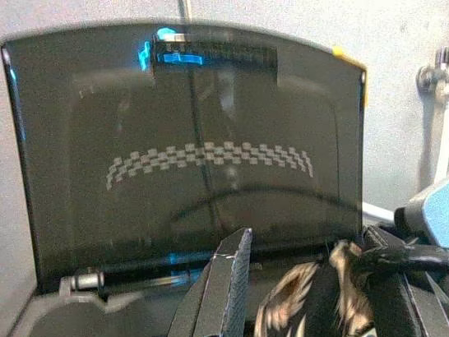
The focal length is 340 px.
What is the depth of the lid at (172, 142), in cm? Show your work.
Real size ≈ 43.1 cm
Edges: (22, 166), (363, 113)
Size in pixels = √((363 − 22)² + (166 − 113)²) = 345 px
Depth = focal length × real size ÷ size in pixels = 340 × 43.1 ÷ 345 = 42.5 cm
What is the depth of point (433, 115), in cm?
71.1
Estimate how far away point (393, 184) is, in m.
0.734
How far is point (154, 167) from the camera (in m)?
0.405
